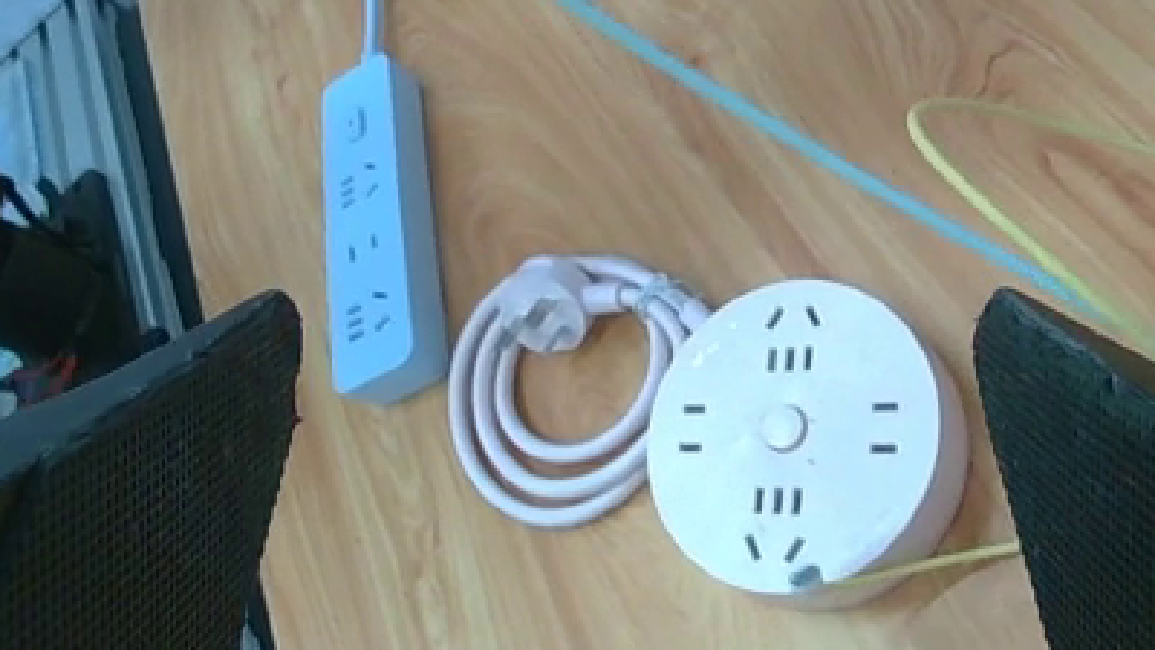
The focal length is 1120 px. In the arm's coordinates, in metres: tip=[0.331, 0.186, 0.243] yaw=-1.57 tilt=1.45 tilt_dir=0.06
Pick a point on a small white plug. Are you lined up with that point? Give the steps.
Small white plug: at (541, 299)
Where the gripper would land if it went straight down: (1025, 631)
Error right in the image ~ -0.150 m
Error up in the image ~ 0.127 m
Image right, in the arm's axes = (cos(yaw), sin(yaw)) = (cos(-1.57), sin(-1.57)) = (0.001, -1.000)
Image up, in the arm's axes = (-sin(yaw), cos(yaw)) = (1.000, 0.001)
Move = error right * image right + error up * image up = -0.150 * (0.001, -1.000) + 0.127 * (1.000, 0.001) = (0.127, 0.150) m
Goal = tip + move = (0.331, 0.186) + (0.127, 0.150) = (0.458, 0.336) m
Length of the move = sqrt(0.127**2 + 0.150**2) = 0.197 m
Lined up (within 0.02 m)? 0.197 >= 0.02, so no
